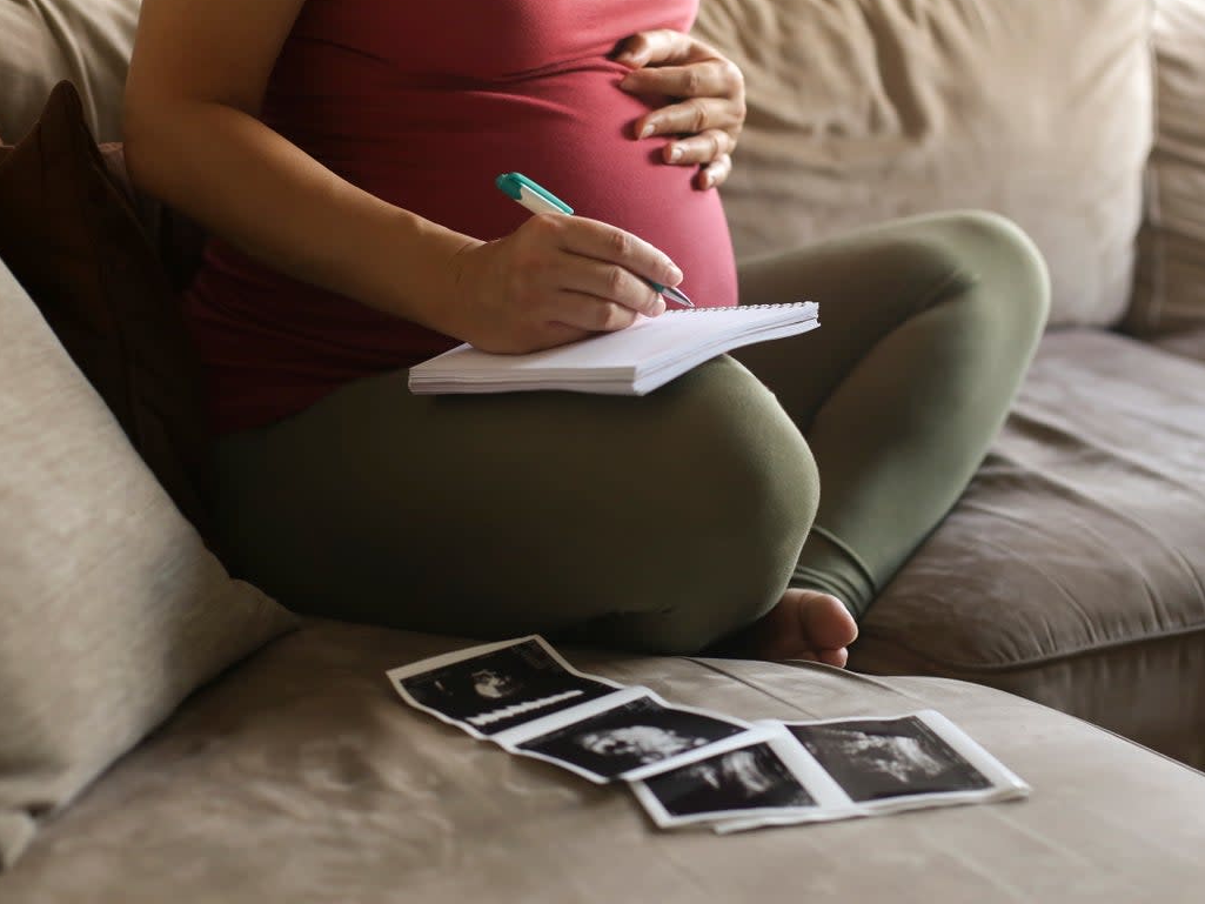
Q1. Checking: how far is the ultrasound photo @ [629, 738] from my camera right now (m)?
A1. Roughly 0.94 metres.

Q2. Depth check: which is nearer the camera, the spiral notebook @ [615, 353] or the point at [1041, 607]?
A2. The spiral notebook @ [615, 353].

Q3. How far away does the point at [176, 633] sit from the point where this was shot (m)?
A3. Roughly 0.96 metres.

